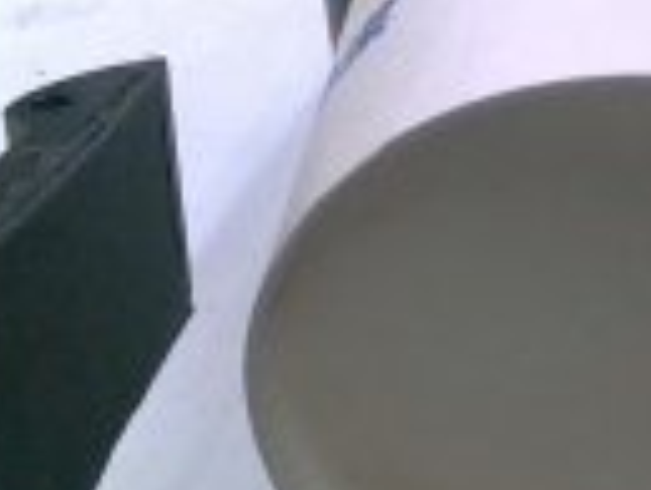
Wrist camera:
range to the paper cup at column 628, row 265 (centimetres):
7.9
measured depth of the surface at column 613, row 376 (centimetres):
8.4
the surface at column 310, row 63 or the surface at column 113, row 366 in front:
surface at column 113, row 366
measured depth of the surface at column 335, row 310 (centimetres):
8.5
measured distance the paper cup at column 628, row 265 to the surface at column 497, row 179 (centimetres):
1.2
